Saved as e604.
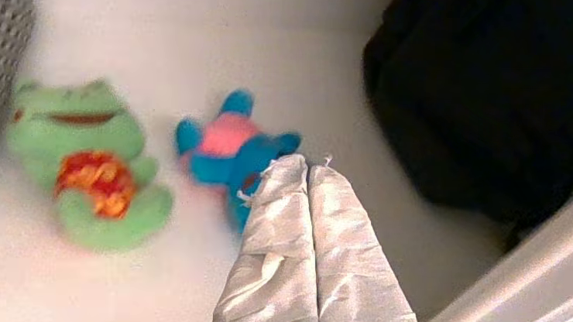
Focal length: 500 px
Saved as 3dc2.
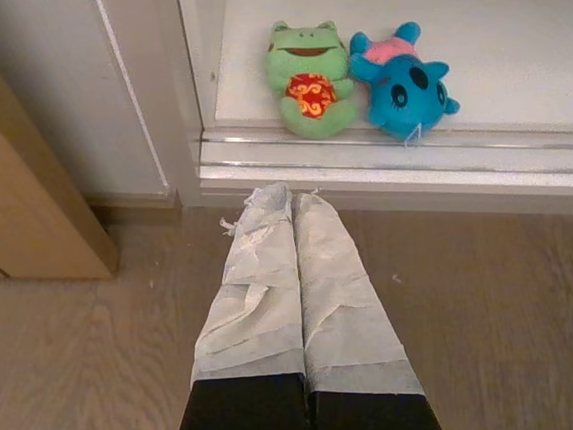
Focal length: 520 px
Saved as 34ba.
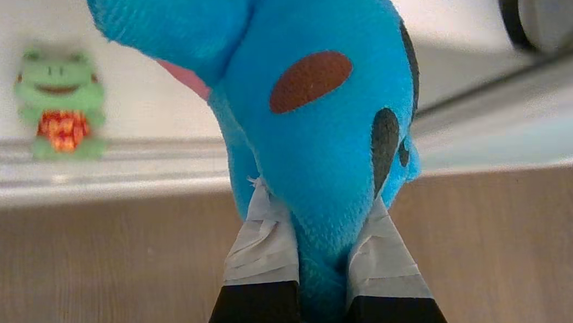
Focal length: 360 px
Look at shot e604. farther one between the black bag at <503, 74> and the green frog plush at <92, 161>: the black bag
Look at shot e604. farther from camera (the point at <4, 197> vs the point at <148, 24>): the point at <148, 24>
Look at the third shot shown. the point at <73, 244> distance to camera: 65.0 cm
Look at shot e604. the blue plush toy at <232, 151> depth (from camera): 52.0 cm
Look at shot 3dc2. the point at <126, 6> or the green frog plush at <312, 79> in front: the point at <126, 6>
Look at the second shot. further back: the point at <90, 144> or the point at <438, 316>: the point at <438, 316>
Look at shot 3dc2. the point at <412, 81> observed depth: 69.5 cm
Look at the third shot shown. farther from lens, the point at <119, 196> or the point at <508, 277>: the point at <508, 277>
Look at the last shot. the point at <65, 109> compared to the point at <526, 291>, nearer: the point at <65, 109>
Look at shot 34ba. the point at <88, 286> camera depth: 64.4 cm
